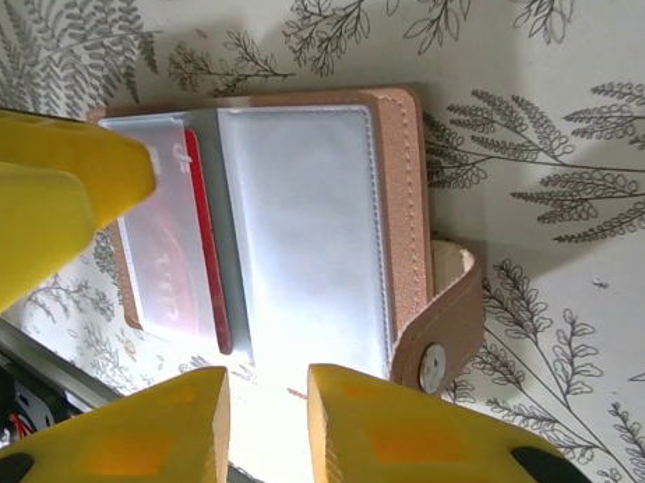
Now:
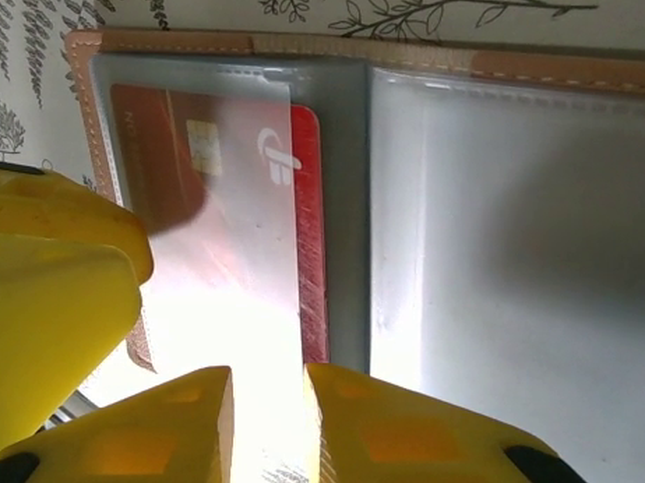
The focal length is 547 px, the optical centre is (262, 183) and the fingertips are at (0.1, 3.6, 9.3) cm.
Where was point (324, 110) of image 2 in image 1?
[200, 131]
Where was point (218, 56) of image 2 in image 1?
[158, 112]
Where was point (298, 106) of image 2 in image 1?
[187, 129]
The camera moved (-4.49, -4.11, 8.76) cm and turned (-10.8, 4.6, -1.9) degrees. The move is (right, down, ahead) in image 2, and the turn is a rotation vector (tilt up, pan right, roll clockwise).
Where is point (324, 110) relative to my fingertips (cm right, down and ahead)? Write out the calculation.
In image 1: (200, 131)
Lens distortion: small
Corrected for the turn = (200, 131) rotated by (10.8, -4.6, 1.9) degrees = (155, 19)
Parallax in x = 155 - 324 = -169 px
Pixels from centre = 155 - 262 = -107 px
Depth = (focal length × move right - pixels from centre × move ahead) / parallax = (547 × (-4.49) - (-107) × 8.76) / (-169) = (-2456.03 - (-937.32)) / (-169) = -1518.71 / (-169) = 9.0 cm
Right of the camera = (x - centre x) × depth / focal length = (324 - 262) × 9.0 / 547 = 1.0 cm
Down from the camera = (y - centre y) × depth / focal length = (110 - 183) × 9.0 / 547 = -1.2 cm
From the fingertips = (right, down, depth) - fingertips = (1.0, -1.2, 9.0) - (0.1, 3.6, 9.3) = (0.9, -4.8, -0.3) cm
Between the fingers? no
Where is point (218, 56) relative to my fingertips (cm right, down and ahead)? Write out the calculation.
In image 1: (158, 112)
Lens distortion: small
Corrected for the turn = (158, 112) rotated by (10.8, -4.6, 1.9) degrees = (110, -4)
Parallax in x = 110 - 218 = -108 px
Pixels from centre = 110 - 262 = -152 px
Depth = (focal length × move right - pixels from centre × move ahead) / parallax = (547 × (-4.49) - (-152) × 8.76) / (-108) = (-2456.03 - (-1331.52)) / (-108) = -1124.51 / (-108) = 10.4 cm
Right of the camera = (x - centre x) × depth / focal length = (218 - 262) × 10.4 / 547 = -0.8 cm
Down from the camera = (y - centre y) × depth / focal length = (56 - 183) × 10.4 / 547 = -2.4 cm
From the fingertips = (right, down, depth) - fingertips = (-0.8, -2.4, 10.4) - (0.1, 3.6, 9.3) = (-0.9, -6.0, 1.1) cm
Between the fingers? no
